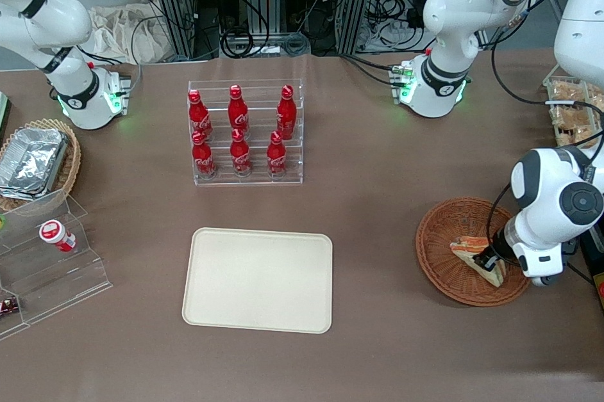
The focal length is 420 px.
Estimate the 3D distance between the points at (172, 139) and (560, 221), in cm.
98.6
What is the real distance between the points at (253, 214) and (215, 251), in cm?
15.1
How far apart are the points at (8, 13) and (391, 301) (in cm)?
112.3
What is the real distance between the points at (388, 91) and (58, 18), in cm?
92.5
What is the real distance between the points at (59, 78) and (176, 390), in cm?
85.7
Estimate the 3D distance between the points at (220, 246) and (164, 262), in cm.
15.5
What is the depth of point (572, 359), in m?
0.983
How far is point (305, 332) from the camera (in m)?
1.029
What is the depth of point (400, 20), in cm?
221.9
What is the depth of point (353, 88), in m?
1.302
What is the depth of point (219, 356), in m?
1.019
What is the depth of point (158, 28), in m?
2.153
